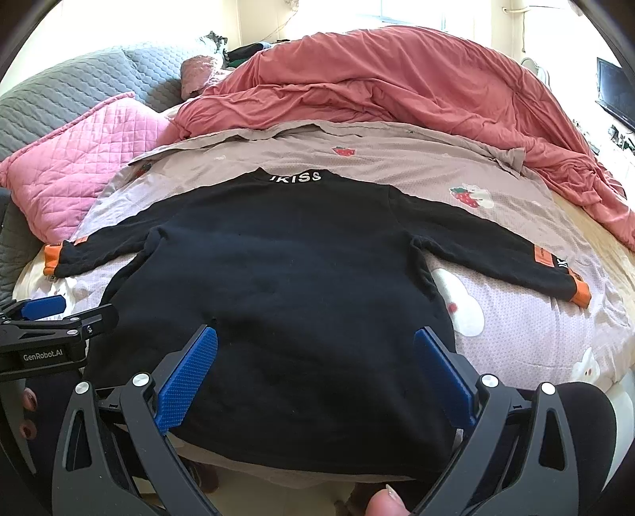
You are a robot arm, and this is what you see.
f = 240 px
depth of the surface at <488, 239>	30 cm.
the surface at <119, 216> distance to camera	41 cm.
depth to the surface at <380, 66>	55 cm.
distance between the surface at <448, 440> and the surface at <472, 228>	30 cm.
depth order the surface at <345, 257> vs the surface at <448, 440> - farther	The surface at <345, 257>.
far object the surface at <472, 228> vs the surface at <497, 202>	The surface at <497, 202>.
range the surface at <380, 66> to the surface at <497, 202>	54 cm.
